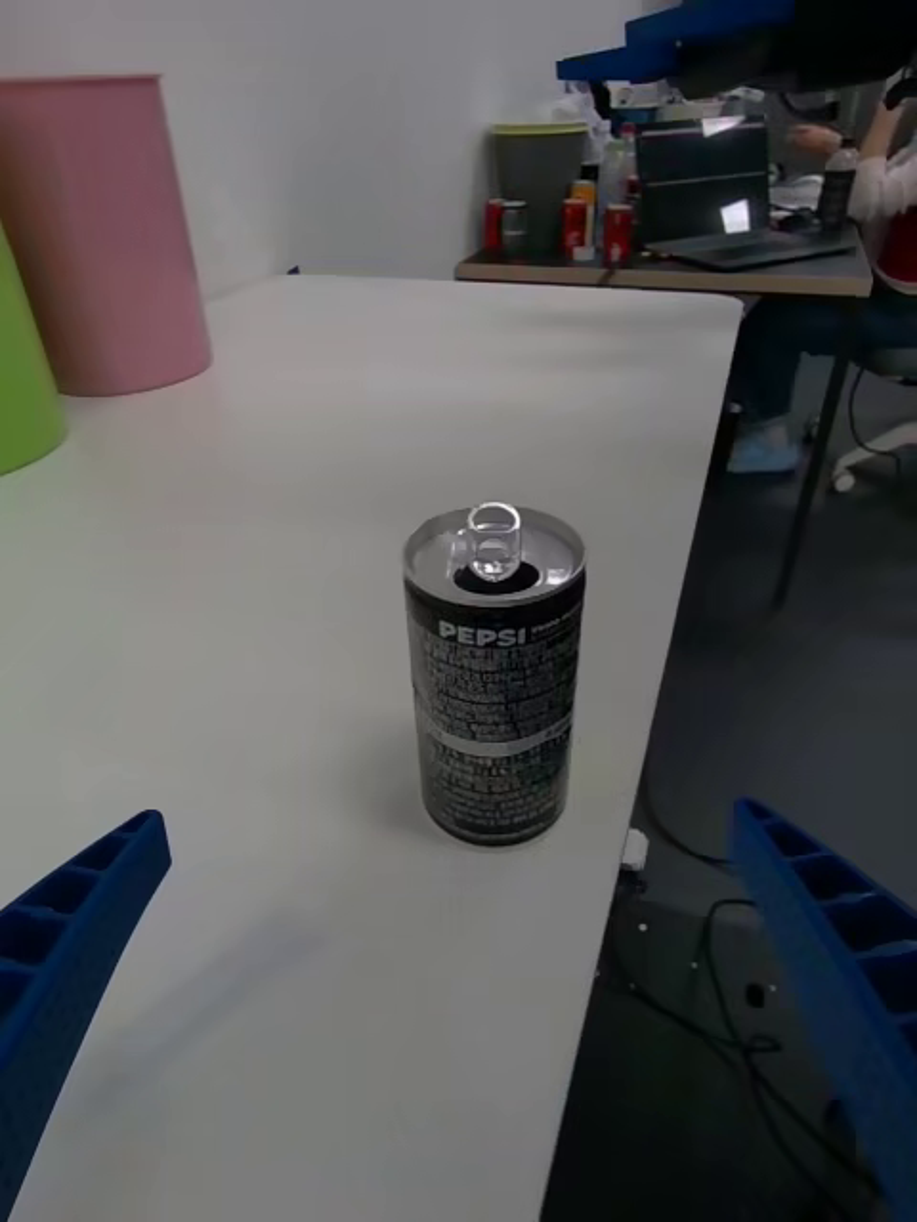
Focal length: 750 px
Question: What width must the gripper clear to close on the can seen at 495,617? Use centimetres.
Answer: 4.8 centimeters

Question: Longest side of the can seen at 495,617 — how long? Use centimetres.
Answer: 11.3 centimeters

